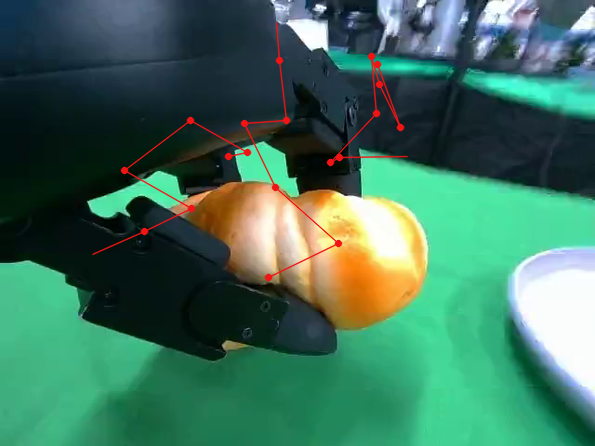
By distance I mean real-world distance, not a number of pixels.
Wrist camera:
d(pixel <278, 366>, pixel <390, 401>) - 55 mm
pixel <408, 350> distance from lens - 197 mm
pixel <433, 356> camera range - 195 mm
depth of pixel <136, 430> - 147 mm
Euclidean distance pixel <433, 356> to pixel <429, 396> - 28 mm
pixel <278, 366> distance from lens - 182 mm
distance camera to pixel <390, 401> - 167 mm
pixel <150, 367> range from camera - 176 mm
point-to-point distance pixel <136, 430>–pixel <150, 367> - 33 mm
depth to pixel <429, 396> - 171 mm
